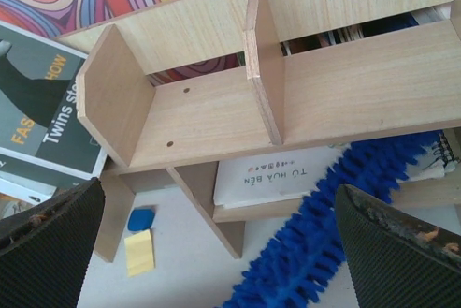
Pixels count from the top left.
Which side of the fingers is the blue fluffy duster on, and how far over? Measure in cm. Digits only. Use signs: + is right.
+7.4

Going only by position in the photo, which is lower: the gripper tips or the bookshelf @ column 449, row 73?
the gripper tips

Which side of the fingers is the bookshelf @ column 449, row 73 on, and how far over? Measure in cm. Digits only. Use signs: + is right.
+21.6

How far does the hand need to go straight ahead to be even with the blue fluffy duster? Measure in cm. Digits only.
6.0

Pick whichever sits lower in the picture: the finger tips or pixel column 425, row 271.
pixel column 425, row 271

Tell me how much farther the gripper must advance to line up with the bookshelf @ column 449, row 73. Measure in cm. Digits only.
19.8

